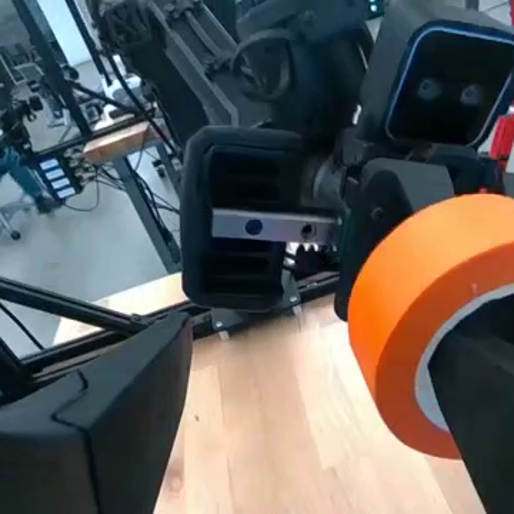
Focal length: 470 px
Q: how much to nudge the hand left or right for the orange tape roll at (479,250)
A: Just about 3 centimetres right.
